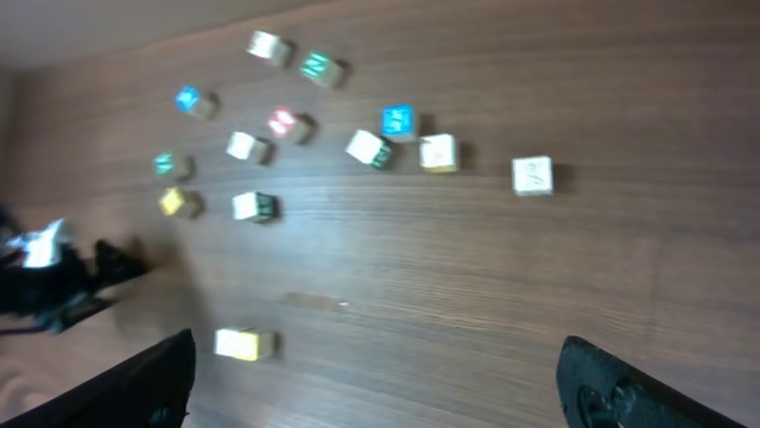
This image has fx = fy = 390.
**If the yellow-marked cube at (246,345) tows the white cube at (531,168) behind it, which way is the pair heading in the image, right or left?**
left

**With x increasing rightward in the image, would sorting the list [the white cube at (531,168), the yellow-marked cube at (246,345)] by ascending x leave it unchanged?**
no

